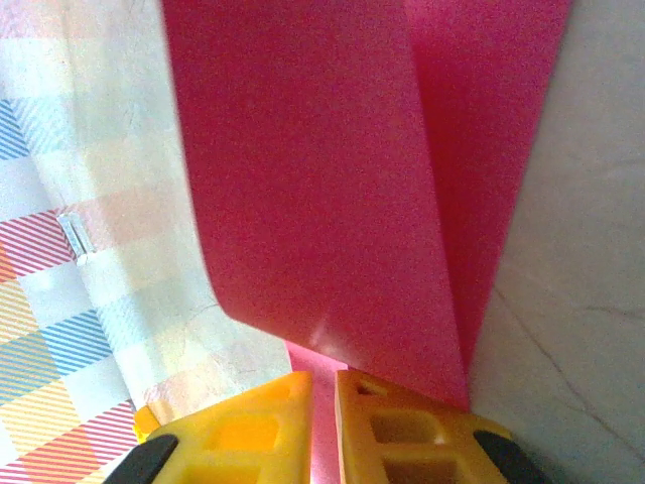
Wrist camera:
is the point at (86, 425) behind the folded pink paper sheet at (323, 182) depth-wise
yes
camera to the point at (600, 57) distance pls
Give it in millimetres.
39 millimetres from the camera.
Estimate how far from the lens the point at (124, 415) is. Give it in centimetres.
I'd estimate 68.8 centimetres.
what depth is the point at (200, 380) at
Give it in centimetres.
Estimated at 21.5 centimetres.
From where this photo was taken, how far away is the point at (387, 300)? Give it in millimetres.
It's roughly 72 millimetres from the lens.
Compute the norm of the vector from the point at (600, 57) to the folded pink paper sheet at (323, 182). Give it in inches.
It's about 1.8 inches.
